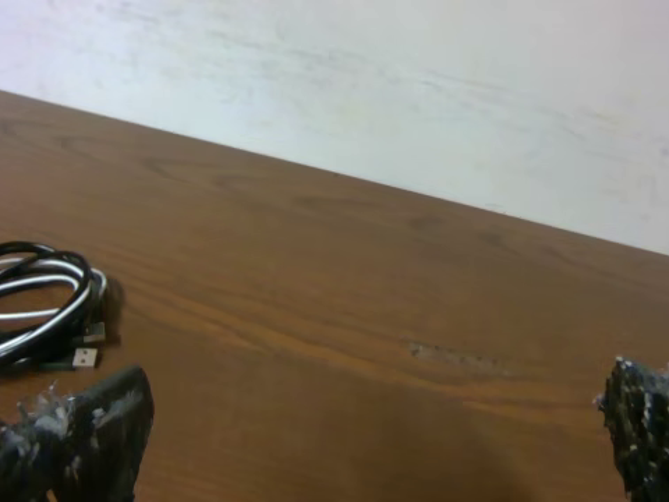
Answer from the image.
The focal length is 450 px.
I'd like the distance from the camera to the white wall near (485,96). The depth is 52.2 cm.
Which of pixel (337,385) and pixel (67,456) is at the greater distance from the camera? Probably pixel (337,385).
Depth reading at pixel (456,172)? It's roughly 57.4 cm from the lens.
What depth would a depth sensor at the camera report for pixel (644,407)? Maybe 7.7 cm.
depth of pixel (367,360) Roughly 33.3 cm.
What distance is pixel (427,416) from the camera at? Pixel (427,416) sits about 29.7 cm away.
